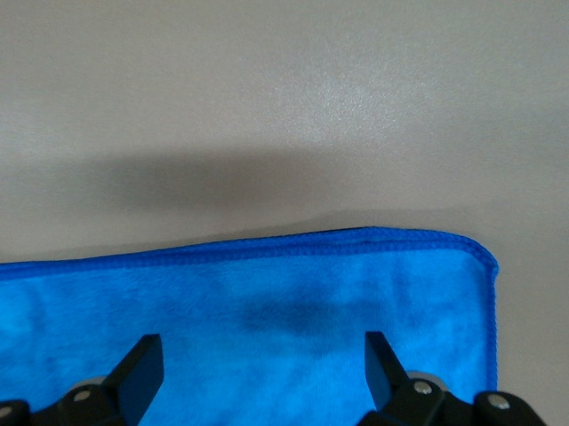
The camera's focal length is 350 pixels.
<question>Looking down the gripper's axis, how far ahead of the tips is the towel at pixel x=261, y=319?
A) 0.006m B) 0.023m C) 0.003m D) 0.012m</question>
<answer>B</answer>
